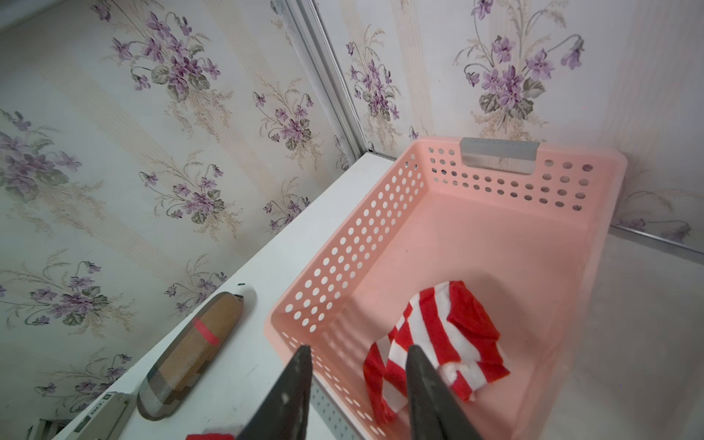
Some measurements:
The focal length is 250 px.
Prompt: To put the red Santa-face fabric sock at the pink basket at (509, 233), which way in the frame must it move? Answer with up or down.
Response: Up

Prompt: Does shifting the gripper leftward increase its distance from the pink basket at (509, 233)? Answer yes or no.
Response: Yes

Prompt: Which sideways move, left or right, lines the gripper up with the red Santa-face fabric sock?
Response: Right

